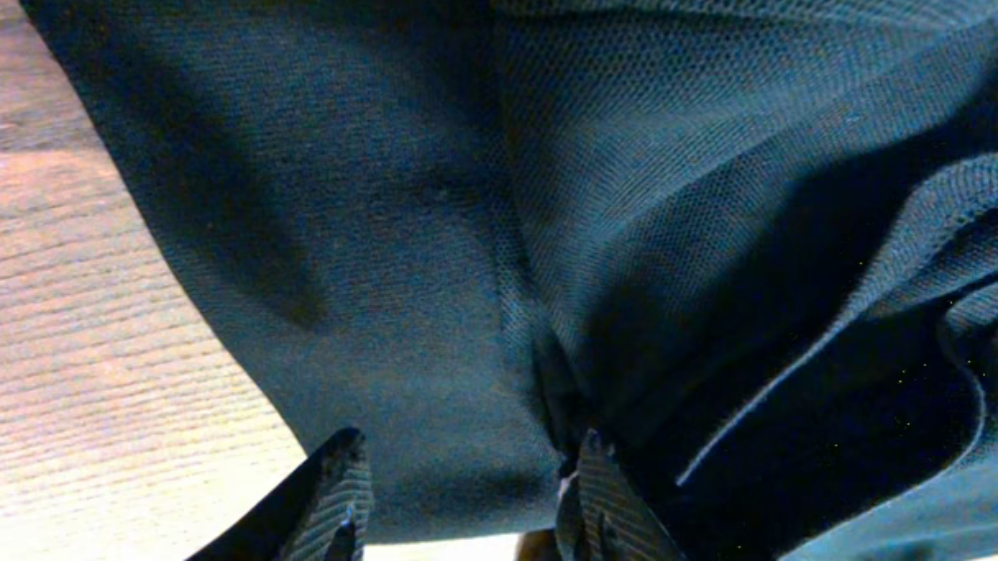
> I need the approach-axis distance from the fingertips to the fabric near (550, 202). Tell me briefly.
0.9 inches along the approach axis.
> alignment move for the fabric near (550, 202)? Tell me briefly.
0.6 inches right and 1.5 inches up.
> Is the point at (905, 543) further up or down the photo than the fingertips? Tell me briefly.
In the photo, the point at (905, 543) appears further down.
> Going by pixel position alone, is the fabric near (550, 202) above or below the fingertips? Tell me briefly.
The fabric near (550, 202) appears above the fingertips in the picture.
